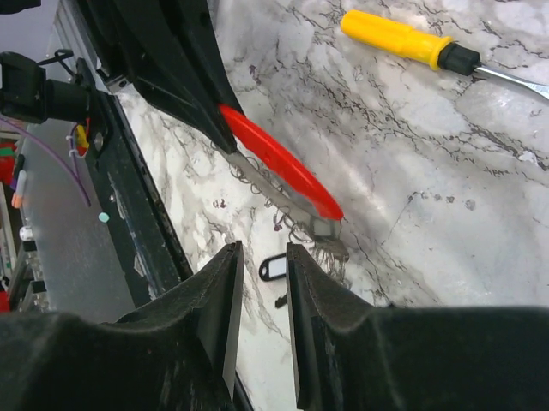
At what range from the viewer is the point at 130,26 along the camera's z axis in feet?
0.572

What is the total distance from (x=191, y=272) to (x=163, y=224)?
3.52 inches

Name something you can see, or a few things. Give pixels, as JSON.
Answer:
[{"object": "keyring", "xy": [279, 159]}]

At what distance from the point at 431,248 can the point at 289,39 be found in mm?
206

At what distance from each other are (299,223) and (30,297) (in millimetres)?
813

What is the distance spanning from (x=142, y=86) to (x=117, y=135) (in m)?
0.326

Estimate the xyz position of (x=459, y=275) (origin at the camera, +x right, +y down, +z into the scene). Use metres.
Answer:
(0.111, 0.041, 0.204)

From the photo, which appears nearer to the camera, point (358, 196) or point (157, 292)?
point (358, 196)

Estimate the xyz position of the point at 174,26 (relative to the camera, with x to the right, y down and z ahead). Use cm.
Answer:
(-6.2, -10.9, 20.1)

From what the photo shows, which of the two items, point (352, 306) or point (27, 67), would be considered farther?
point (27, 67)

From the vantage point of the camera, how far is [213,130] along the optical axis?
227mm

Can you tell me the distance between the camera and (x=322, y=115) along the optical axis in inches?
10.51

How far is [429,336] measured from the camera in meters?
0.032

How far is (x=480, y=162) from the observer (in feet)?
0.639

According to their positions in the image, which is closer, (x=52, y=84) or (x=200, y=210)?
(x=200, y=210)

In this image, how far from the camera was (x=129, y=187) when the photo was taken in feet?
1.624

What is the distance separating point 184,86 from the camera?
8.03 inches

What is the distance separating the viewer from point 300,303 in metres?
0.088
